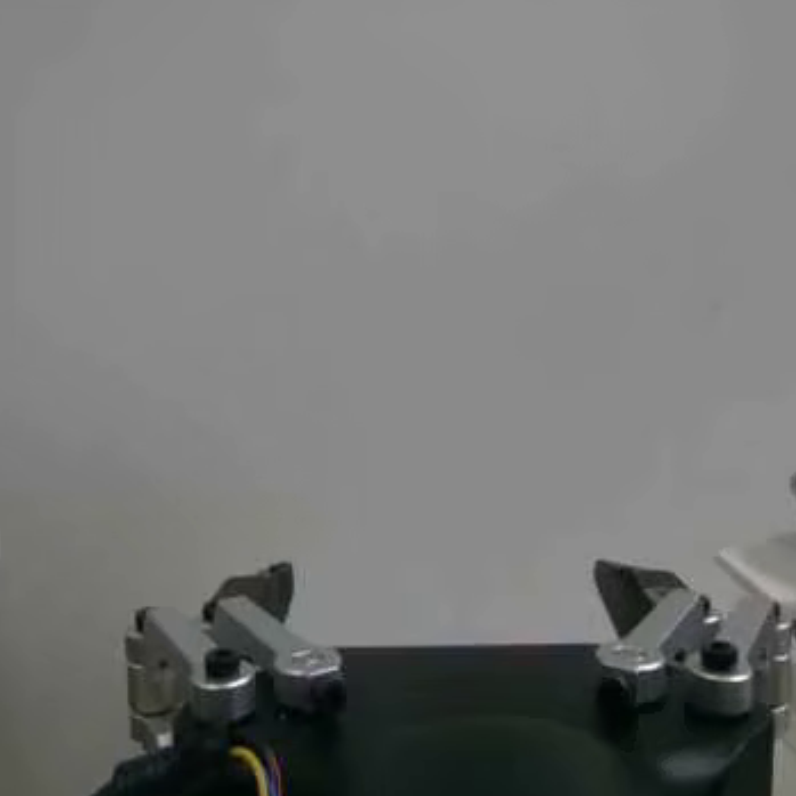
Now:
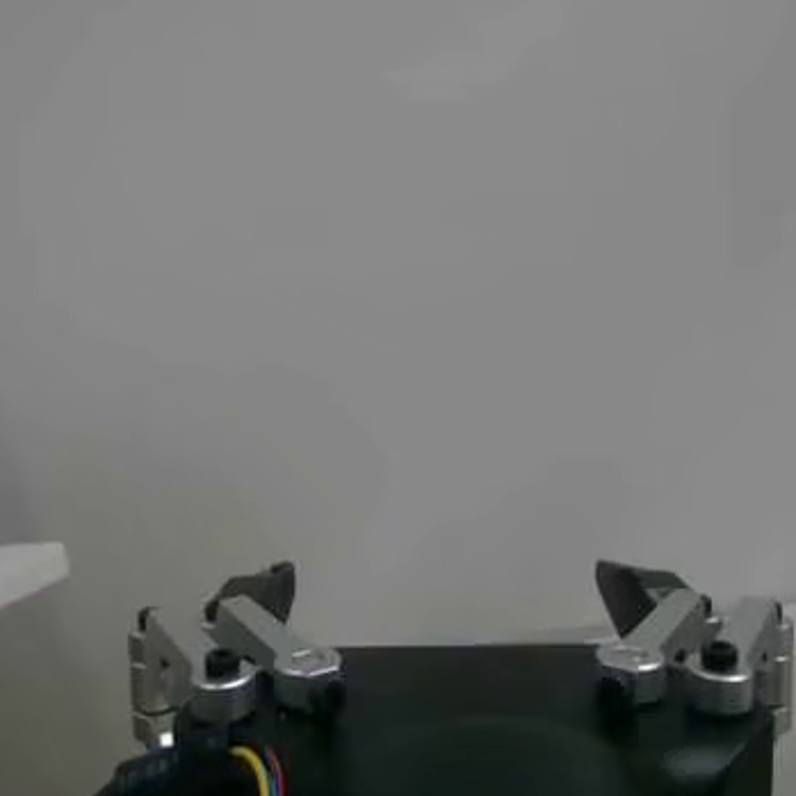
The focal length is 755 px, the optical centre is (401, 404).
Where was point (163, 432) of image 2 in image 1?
[118, 440]
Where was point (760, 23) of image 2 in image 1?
[722, 143]
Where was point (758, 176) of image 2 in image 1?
[706, 279]
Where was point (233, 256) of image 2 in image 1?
[211, 283]
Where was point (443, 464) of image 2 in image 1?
[382, 507]
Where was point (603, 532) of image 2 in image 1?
[525, 593]
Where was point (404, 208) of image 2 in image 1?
[378, 262]
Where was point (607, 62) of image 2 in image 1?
[581, 156]
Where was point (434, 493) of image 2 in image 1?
[370, 534]
